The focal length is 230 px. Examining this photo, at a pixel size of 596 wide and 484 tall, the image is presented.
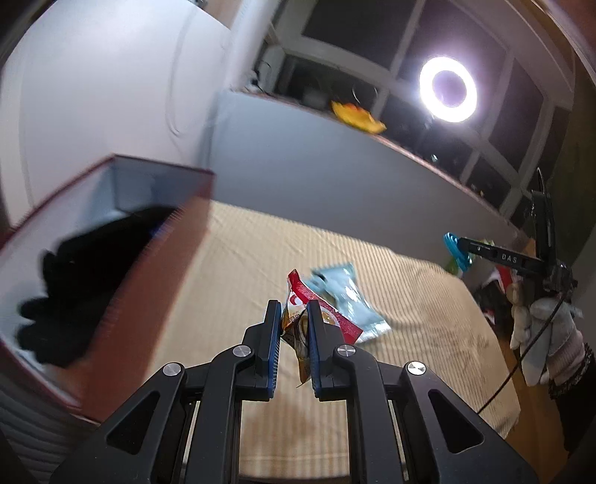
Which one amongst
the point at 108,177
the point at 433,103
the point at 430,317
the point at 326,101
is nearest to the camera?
the point at 108,177

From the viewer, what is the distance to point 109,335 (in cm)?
9.4

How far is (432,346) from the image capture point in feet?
0.917

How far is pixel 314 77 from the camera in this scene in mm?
1067

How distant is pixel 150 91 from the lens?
26.8 cm

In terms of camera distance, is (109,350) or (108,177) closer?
(109,350)

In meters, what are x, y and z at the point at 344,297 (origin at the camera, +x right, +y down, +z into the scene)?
(0.068, 0.066, 0.296)

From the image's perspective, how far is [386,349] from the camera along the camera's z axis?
26.0cm

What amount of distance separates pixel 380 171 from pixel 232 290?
63.6 cm

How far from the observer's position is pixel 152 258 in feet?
0.496

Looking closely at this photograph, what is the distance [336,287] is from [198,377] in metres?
0.256

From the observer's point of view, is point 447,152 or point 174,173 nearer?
point 174,173

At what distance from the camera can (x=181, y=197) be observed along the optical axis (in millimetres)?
298

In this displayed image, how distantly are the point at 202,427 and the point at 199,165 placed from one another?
75.2cm

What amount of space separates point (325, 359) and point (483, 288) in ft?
3.854

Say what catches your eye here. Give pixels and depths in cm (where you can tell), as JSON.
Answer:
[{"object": "yellow dish", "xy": [358, 117], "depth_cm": 62.4}, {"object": "red-and-white snack packet", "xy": [298, 335], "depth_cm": 10.8}, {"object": "pale blue packet", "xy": [346, 302], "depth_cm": 29.1}, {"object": "brown box", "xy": [123, 283]}, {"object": "beige bedspread", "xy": [428, 328], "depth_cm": 30.5}]

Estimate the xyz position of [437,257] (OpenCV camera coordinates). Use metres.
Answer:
(0.647, 0.042, 0.892)

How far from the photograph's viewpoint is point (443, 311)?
361 mm
